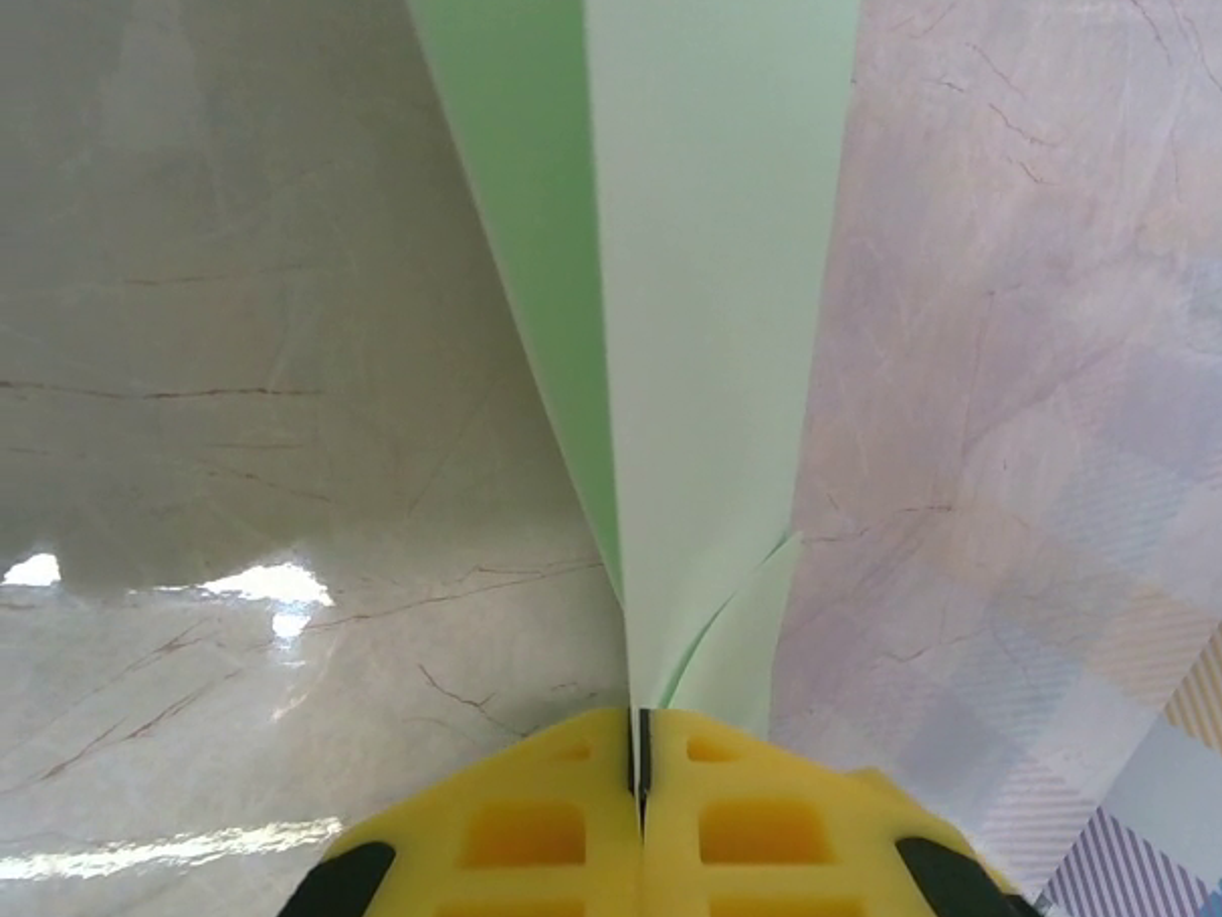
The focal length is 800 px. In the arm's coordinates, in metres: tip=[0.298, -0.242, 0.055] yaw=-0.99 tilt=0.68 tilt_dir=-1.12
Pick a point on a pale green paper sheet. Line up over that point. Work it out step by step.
Pale green paper sheet: pixel (649, 116)
Going straight down, the gripper lands at: (484, 592)
Error right in the image ≈ 0.029 m
Error up in the image ≈ 0.064 m
Image right, in the arm's axes = (cos(yaw), sin(yaw)) = (cos(-0.99), sin(-0.99)) = (0.549, -0.836)
Image up, in the arm's axes = (-sin(yaw), cos(yaw)) = (0.836, 0.549)
Move = error right × image right + error up × image up = 0.029 × (0.549, -0.836) + 0.064 × (0.836, 0.549) = (0.069, 0.011) m
New position = tip + move = (0.298, -0.242) + (0.069, 0.011) = (0.367, -0.231) m
Distance to move = √(0.069² + 0.011²) = 0.070 m
Lined up to begin with (within 0.02 m)? 0.070 ≥ 0.02, so no
